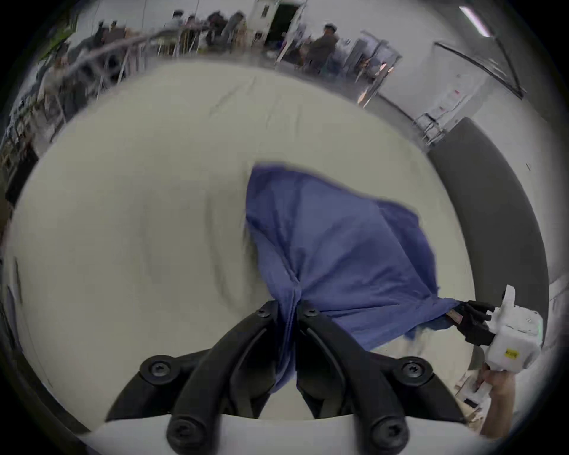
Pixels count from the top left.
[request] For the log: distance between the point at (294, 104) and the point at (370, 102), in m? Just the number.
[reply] 3.723
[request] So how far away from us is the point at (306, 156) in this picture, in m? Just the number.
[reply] 0.337
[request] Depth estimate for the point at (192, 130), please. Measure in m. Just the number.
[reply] 0.278
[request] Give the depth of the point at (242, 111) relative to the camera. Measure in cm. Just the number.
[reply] 34.3
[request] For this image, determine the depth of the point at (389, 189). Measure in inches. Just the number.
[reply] 15.6
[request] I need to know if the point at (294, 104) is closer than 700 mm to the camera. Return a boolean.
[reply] true
